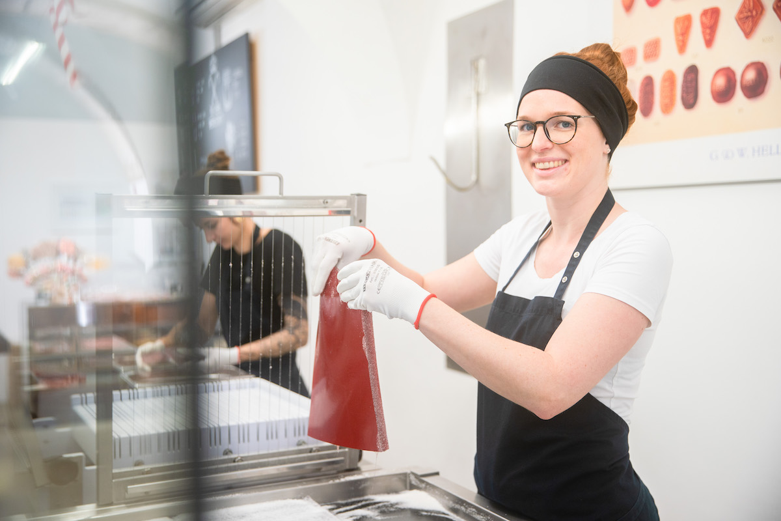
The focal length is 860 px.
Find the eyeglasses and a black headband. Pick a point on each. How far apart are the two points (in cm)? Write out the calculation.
Eyeglasses: at (550, 126), depth ≈ 136.8 cm
Black headband: at (583, 92), depth ≈ 133.9 cm
Gap in the image plane ≈ 6.7 cm
Depth gap = 136.8 - 133.9 = 2.9 cm
Distance = √(gap in the image plane² + depth gap²) = √(6.7² + 2.9²) = 7.3 cm
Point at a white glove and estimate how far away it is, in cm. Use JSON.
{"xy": [381, 290], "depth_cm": 124.8}
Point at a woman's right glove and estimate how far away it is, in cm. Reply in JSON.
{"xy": [339, 251], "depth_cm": 137.0}
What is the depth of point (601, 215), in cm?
138.3
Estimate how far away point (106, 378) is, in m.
1.289
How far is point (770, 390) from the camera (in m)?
1.725
